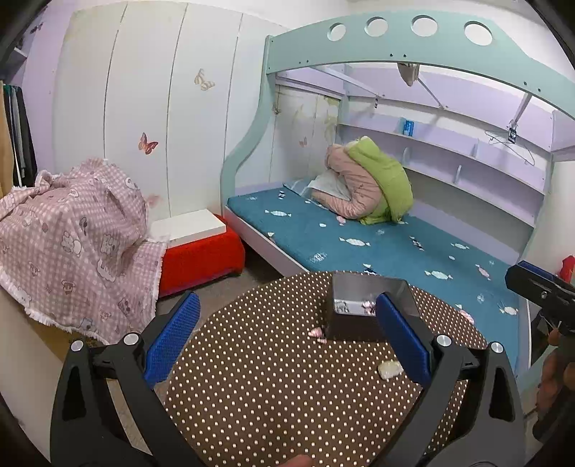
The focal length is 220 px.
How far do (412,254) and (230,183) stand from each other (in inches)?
49.52

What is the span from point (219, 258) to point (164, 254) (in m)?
0.349

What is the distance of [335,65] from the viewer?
155.7cm

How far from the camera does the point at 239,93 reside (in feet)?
4.037

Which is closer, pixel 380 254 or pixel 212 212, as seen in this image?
pixel 380 254

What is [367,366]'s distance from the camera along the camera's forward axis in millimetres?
267

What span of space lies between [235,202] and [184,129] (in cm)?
60.5

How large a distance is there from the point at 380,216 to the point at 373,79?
124.5cm

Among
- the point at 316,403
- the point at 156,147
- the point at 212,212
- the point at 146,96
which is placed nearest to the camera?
the point at 316,403

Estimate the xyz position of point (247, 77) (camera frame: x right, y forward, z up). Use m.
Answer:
(-0.268, 1.200, 1.031)

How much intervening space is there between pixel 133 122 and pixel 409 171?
195.2 cm

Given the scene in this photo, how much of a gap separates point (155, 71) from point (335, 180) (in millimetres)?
1384

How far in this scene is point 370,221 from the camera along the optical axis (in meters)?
1.381

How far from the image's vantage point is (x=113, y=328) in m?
0.483

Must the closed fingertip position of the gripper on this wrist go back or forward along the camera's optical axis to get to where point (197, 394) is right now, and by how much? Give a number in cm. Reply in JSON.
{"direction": "forward", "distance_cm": 7.5}

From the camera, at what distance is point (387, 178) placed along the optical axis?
1.298 m

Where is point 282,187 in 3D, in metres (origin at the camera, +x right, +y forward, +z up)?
(-0.045, 1.794, 0.358)

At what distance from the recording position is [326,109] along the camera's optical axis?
5.726 feet

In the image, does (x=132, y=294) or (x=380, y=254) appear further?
(x=380, y=254)

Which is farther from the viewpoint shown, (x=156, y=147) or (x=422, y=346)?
(x=156, y=147)

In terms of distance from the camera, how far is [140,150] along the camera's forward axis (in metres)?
1.005

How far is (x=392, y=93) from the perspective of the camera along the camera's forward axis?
1.415 meters

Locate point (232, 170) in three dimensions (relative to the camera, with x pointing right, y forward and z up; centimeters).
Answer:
(-38.3, 145.1, 42.2)

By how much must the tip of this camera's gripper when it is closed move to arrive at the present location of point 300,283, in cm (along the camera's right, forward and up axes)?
(2.6, 29.9, -6.9)

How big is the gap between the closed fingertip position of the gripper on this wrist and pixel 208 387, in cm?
21.6

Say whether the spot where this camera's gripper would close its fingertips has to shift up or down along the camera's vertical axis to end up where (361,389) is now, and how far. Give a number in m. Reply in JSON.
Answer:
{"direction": "down", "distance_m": 0.183}

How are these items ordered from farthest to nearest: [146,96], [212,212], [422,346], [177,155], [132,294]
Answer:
[212,212] > [177,155] > [146,96] > [132,294] > [422,346]
